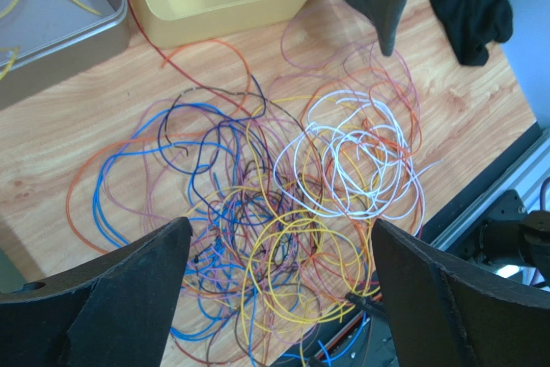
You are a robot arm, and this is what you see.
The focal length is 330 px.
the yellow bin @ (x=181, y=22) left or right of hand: left
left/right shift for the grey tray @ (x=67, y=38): left: 17 centimetres
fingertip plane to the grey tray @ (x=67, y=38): 17 centimetres
